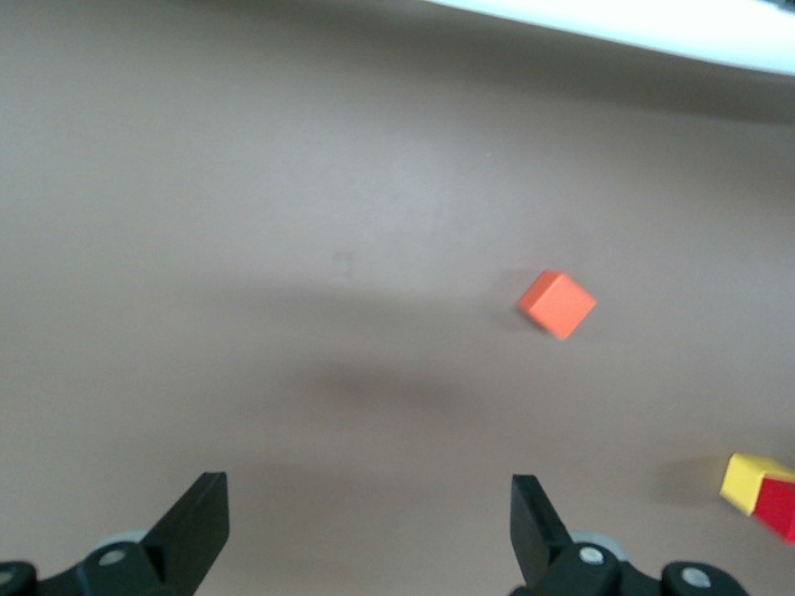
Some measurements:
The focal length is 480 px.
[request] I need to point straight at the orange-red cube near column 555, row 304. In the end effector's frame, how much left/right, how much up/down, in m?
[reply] 0.167m right, 0.032m up
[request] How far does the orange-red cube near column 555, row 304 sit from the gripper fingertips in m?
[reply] 0.372m
